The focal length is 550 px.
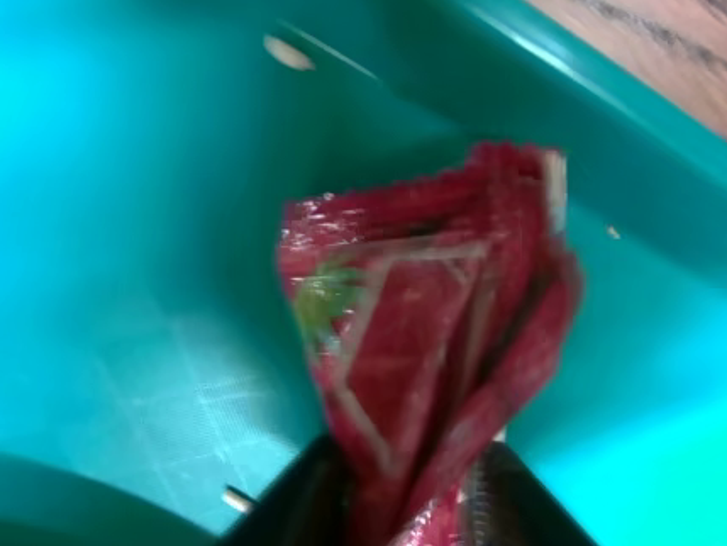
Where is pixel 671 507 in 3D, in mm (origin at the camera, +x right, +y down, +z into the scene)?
(62, 47, 104)

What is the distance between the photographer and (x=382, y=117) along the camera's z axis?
0.250ft

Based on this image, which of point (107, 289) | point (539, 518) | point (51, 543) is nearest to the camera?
point (539, 518)

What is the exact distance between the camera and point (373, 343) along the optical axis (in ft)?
0.251

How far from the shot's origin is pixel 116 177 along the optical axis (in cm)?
8.0

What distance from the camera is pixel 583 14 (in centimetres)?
7.4

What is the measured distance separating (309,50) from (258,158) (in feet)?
0.053

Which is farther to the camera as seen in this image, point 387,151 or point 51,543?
point 51,543

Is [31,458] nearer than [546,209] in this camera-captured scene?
No

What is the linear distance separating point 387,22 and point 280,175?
0.026 m

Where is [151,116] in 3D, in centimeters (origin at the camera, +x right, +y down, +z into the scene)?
(-2.8, -2.1, 7.7)

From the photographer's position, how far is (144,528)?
4.09 inches

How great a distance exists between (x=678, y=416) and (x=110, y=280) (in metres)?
0.100

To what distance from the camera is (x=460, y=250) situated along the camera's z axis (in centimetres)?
7.5

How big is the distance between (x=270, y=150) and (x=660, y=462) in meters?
0.090

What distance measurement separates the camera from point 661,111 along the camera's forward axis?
0.075 m

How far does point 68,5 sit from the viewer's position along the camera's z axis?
0.075m

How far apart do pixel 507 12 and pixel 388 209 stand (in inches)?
1.25

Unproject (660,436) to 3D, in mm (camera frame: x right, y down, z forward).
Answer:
(56, 31, 98)

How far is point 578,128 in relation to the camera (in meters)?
0.076

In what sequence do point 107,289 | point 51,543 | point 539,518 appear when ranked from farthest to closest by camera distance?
point 51,543
point 107,289
point 539,518

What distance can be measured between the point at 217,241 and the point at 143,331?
20mm
